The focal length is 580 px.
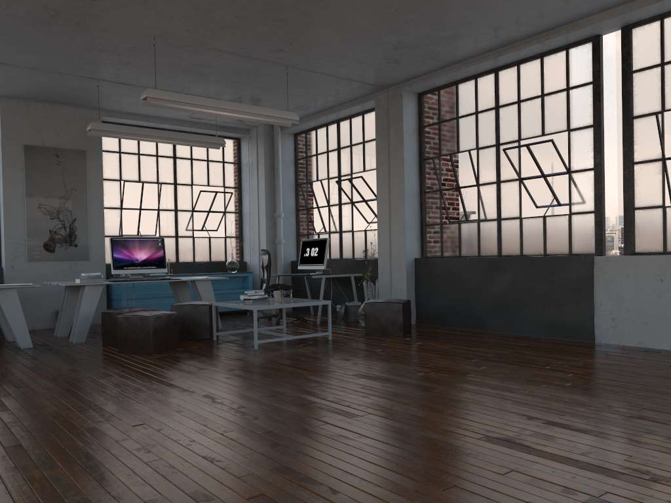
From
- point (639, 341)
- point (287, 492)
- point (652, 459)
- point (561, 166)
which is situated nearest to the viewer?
point (287, 492)

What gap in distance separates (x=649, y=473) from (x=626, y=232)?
12.9 ft

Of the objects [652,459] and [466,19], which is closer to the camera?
[652,459]

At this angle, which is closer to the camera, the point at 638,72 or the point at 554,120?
the point at 638,72

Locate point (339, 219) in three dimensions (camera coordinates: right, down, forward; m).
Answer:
(0.06, -0.78, 9.44)

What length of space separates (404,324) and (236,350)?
201cm

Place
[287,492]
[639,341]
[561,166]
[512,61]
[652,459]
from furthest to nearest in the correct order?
[512,61]
[561,166]
[639,341]
[652,459]
[287,492]

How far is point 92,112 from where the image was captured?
8.78 m

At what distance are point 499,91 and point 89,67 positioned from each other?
16.1 feet

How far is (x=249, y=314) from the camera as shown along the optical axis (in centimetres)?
996

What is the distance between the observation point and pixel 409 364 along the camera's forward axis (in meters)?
4.98

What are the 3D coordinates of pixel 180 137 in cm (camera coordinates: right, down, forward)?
(-213, -178, 797)

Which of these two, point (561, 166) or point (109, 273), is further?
point (109, 273)

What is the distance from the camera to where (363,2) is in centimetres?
531

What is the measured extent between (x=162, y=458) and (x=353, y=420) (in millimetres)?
1074

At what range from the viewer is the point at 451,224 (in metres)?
7.62

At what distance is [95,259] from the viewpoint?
8.81m

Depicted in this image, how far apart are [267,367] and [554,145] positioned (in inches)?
149

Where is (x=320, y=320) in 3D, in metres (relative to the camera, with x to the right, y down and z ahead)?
(-0.22, 0.75, 8.25)

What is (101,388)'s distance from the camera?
14.1ft

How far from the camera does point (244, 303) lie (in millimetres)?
6421

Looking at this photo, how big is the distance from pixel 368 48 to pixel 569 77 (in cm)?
221

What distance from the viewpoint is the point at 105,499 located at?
2.27m
